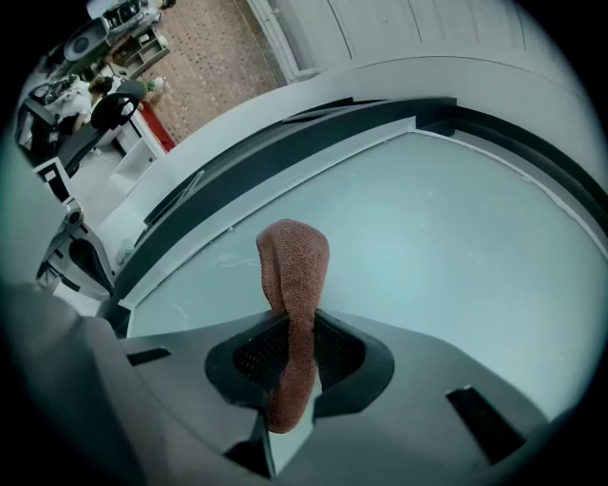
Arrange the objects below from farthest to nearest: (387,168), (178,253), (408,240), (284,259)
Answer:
(178,253) > (387,168) > (408,240) > (284,259)

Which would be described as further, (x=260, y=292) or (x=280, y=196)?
(x=280, y=196)

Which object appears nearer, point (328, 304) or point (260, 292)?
point (328, 304)

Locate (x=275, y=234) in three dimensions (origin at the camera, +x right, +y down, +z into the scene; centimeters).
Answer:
(-2.3, -0.4, 11.1)

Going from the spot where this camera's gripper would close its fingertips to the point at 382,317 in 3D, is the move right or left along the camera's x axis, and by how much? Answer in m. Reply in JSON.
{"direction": "right", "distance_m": 0.085}

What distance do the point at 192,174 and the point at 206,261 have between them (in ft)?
3.432

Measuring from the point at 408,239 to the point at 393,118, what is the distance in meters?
0.444

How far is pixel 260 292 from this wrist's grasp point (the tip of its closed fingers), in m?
0.106

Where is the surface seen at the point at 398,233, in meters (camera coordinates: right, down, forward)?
(0.127, -0.008, 0.174)

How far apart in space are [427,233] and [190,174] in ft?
4.525

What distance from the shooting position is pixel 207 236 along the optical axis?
32.5cm

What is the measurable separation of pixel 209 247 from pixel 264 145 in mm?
275

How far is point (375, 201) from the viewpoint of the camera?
226 millimetres

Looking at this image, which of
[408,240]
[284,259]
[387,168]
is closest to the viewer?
[284,259]

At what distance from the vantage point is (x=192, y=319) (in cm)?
20.1

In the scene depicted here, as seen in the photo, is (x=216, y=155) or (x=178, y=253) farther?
(x=216, y=155)

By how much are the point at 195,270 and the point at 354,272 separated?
1.124ft

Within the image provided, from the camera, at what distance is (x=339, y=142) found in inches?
12.81

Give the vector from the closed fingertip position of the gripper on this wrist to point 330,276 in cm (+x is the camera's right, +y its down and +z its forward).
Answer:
(3.9, -0.7, 6.7)

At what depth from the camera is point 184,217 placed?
27.2 cm

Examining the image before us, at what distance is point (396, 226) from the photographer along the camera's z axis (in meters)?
0.182

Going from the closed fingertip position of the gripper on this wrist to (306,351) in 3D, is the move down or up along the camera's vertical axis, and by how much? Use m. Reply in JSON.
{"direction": "down", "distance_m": 0.029}

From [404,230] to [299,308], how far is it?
17.4cm

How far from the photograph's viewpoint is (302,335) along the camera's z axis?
0.287 feet

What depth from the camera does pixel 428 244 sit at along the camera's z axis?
148mm

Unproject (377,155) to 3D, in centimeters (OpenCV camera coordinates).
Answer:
(19.4, -22.6, 32.5)

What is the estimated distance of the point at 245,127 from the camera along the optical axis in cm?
87.5
